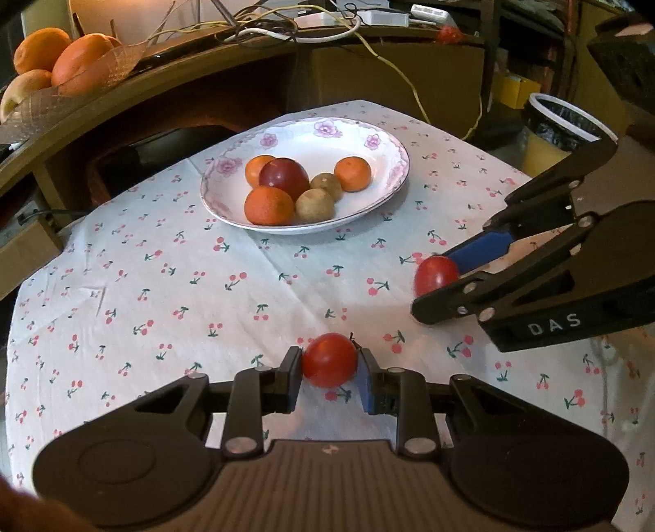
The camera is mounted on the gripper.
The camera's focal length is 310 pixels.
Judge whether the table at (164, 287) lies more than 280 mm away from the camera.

no

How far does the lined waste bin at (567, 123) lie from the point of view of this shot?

Relative to the camera, the lined waste bin at (567, 123) sits at a depth of 418 mm.

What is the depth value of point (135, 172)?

The range from the camera to point (135, 172) is 371 mm.

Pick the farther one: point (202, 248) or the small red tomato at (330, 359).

Looking at point (202, 248) and the small red tomato at (330, 359), the one further back is point (202, 248).

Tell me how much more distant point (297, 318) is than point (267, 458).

From the viewpoint, point (297, 318) is farther than point (267, 458) by approximately 136 mm.

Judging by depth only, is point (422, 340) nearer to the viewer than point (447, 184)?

yes

